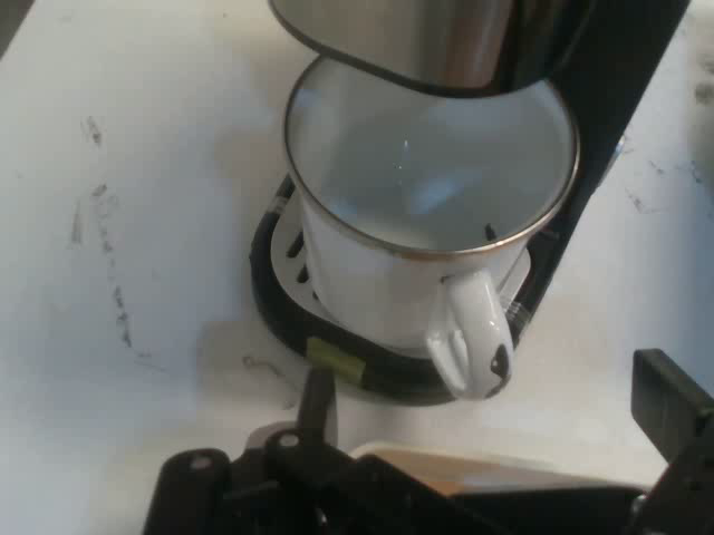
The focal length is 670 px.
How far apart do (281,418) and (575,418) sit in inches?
4.46

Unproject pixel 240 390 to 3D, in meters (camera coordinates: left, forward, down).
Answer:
(0.046, 0.262, 0.048)

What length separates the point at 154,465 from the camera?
0.247 m

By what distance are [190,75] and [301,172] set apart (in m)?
0.185

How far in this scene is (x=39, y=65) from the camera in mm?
342

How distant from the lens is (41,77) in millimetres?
338

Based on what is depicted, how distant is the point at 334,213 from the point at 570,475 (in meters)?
0.139

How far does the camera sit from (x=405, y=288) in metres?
0.203

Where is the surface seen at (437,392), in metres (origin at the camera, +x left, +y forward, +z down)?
(-0.030, 0.252, 0.047)

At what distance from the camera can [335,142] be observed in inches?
8.09

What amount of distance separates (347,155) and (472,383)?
0.078 meters

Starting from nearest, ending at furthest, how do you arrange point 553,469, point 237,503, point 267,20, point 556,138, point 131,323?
1. point 237,503
2. point 556,138
3. point 553,469
4. point 131,323
5. point 267,20

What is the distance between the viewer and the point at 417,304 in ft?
0.692

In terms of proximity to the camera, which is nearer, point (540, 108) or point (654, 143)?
point (540, 108)

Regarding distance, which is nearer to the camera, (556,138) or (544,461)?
(556,138)

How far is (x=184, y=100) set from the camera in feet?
1.096

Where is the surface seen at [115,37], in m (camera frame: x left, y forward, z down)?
(0.126, 0.353, -0.119)

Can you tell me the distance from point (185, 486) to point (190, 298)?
17.6cm

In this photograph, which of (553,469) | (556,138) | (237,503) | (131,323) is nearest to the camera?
(237,503)

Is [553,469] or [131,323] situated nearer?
[553,469]

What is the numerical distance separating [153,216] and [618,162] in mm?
219

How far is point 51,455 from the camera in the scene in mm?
248

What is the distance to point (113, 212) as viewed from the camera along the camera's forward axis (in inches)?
11.83
